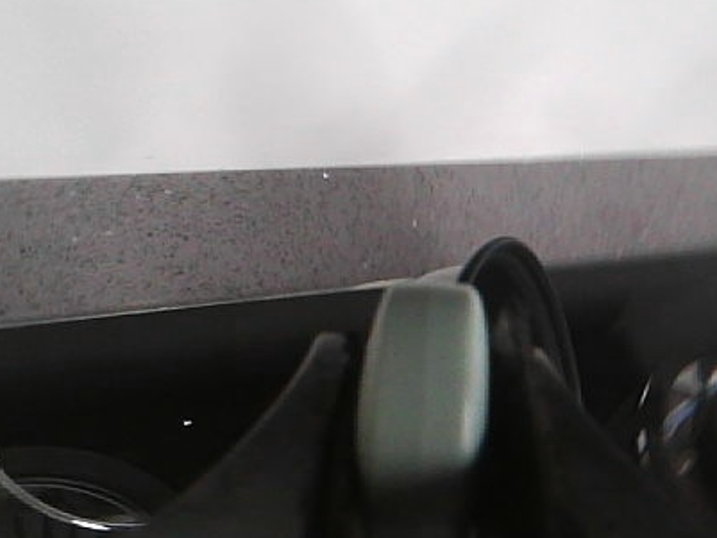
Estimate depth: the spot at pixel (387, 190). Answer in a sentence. The spot at pixel (387, 190) has a depth from the camera of 60.8 cm.
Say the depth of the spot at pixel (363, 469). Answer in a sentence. The spot at pixel (363, 469) lies at roughly 10.2 cm from the camera.
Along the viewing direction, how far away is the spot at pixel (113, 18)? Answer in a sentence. The range from the camera to the spot at pixel (113, 18) is 44.5 cm.
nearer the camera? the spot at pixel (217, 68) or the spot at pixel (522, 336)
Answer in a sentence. Comparing the spot at pixel (217, 68) and the spot at pixel (522, 336), the smaller distance from the camera belongs to the spot at pixel (522, 336).
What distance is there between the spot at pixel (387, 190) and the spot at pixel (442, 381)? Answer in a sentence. The segment joining the spot at pixel (387, 190) and the spot at pixel (442, 381) has a length of 50.9 cm.
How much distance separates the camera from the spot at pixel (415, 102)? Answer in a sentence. The camera is separated from the spot at pixel (415, 102) by 57.2 cm.
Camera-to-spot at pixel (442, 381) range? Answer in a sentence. The distance between the camera and the spot at pixel (442, 381) comes out to 10.4 cm.
